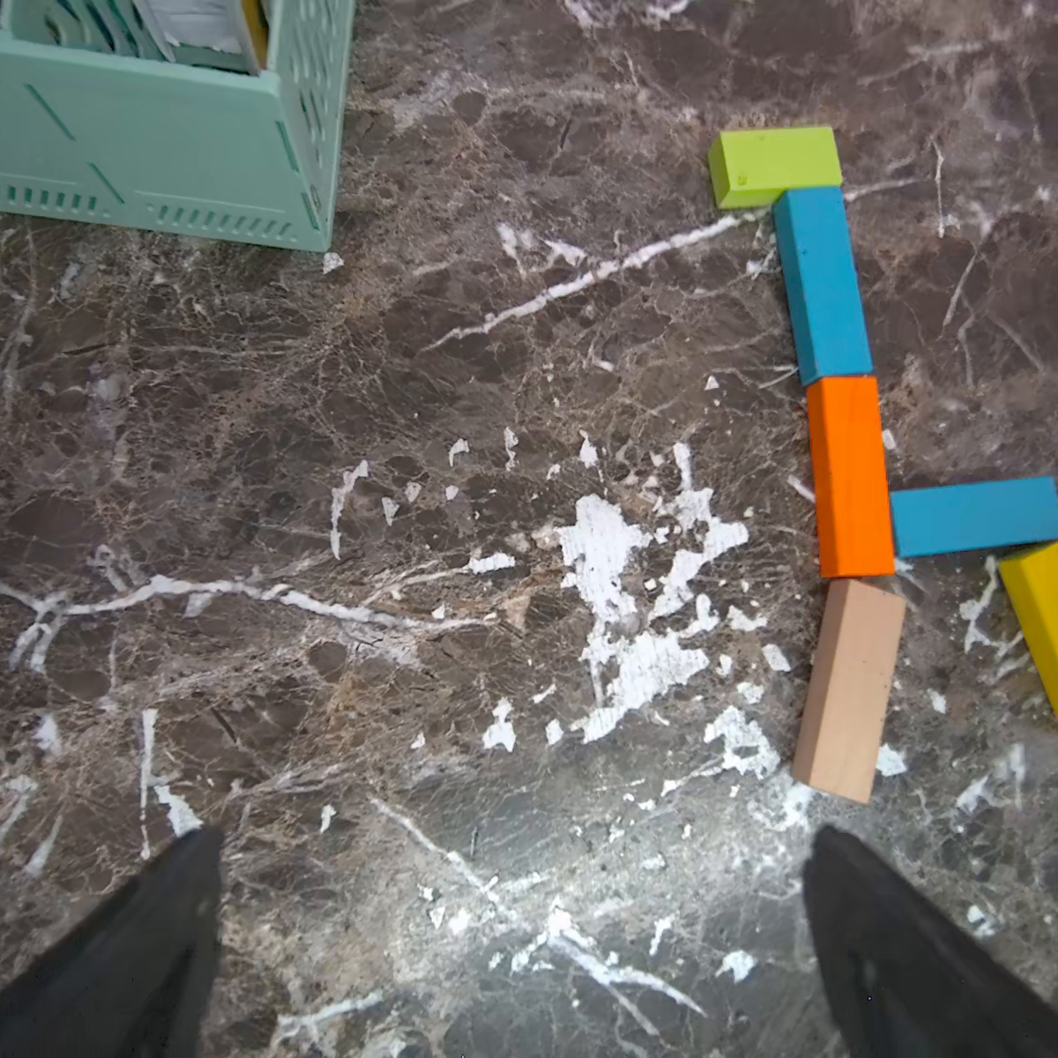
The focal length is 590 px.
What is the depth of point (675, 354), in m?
0.293
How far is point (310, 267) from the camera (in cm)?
27.8
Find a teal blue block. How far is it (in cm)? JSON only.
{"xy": [980, 516], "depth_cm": 28.7}
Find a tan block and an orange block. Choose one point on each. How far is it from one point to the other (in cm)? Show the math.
Tan block: pixel (857, 648), depth ≈ 27.1 cm
Orange block: pixel (851, 479), depth ≈ 28.0 cm
Offset across the image ≈ 7.3 cm
Depth offset = 28.0 - 27.1 = 0.9 cm
Distance = √(offset across the image² + depth offset²) = √(7.3² + 0.9²) = 7.4 cm
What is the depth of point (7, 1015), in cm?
6.1
